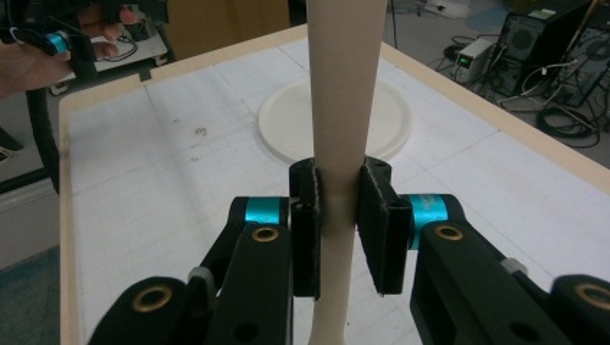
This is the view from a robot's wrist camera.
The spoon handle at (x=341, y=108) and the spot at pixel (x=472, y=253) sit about 4 cm from each other.
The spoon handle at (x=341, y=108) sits 8 cm from the camera.
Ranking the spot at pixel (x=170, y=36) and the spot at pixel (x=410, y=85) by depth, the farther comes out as the spot at pixel (x=170, y=36).
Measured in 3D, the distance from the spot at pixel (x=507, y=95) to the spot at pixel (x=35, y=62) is 179 cm.
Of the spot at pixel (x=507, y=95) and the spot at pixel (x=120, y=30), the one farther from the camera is the spot at pixel (x=507, y=95).
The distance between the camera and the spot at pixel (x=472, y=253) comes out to 6 cm.
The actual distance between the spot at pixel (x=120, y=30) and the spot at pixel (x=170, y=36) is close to 161 cm.
